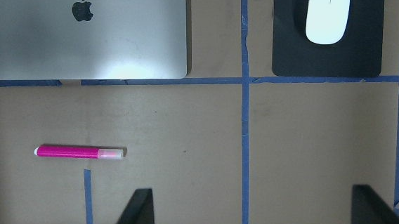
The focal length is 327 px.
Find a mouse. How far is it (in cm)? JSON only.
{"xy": [328, 3], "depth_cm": 46.6}
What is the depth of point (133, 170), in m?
0.513
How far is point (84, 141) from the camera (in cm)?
50.9
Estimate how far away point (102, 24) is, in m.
0.486
